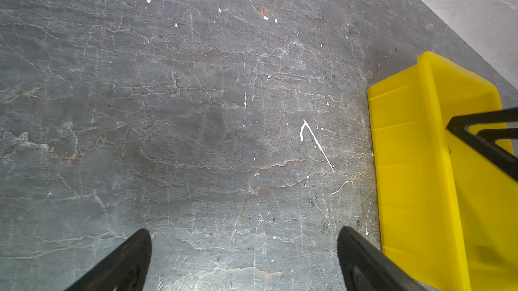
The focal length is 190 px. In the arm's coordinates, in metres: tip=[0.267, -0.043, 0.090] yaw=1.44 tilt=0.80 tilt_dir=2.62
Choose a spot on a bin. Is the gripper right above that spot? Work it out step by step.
Bin: at (449, 199)
Spot straight below the gripper: (209, 221)
Offset right in the picture: about 0.209 m
Offset up in the picture: about 0.015 m
Picture right, in the arm's axes = (cos(yaw), sin(yaw)) = (cos(1.44), sin(1.44)) = (0.130, 0.991)
Picture up, in the arm's axes = (-sin(yaw), cos(yaw)) = (-0.991, 0.130)
Move = offset right * picture right + offset up * picture up = 0.209 * (0.130, 0.991) + 0.015 * (-0.991, 0.130) = (0.012, 0.209) m
Target = tip + move = (0.267, -0.043) + (0.012, 0.209) = (0.279, 0.166) m
Distance to move = sqrt(0.012^2 + 0.209^2) = 0.209 m
Lined up (within 0.02 m)? 0.209 >= 0.02, so no
